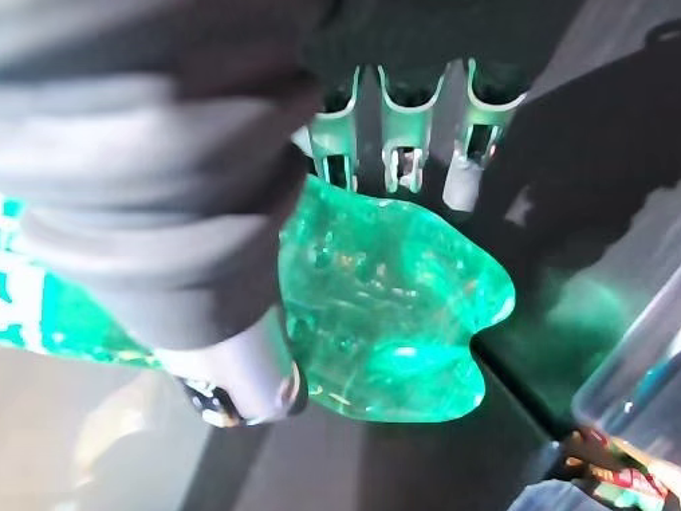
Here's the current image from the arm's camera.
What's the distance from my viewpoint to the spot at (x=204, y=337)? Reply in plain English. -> Roughly 2.7 inches.
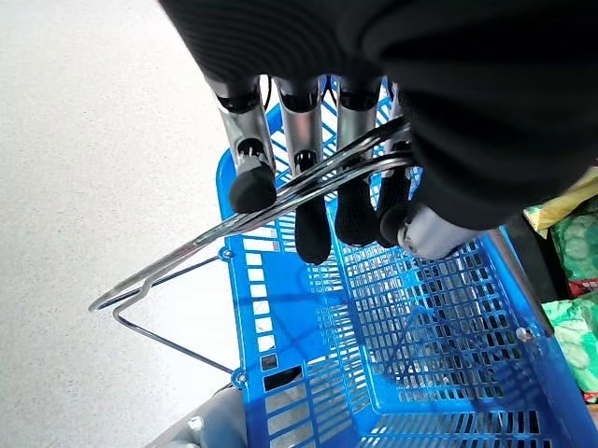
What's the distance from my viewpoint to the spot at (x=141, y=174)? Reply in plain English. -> Roughly 17.7 inches.
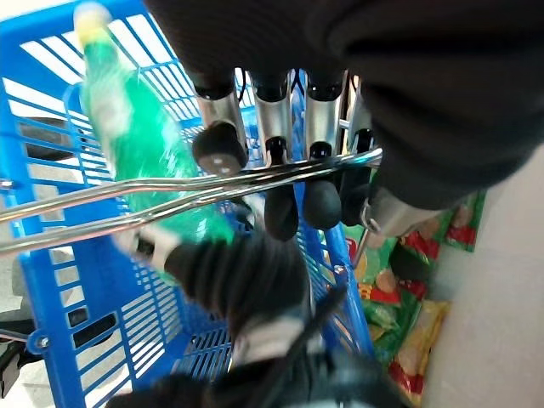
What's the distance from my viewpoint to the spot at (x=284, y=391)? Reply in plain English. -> Roughly 5.2 inches.
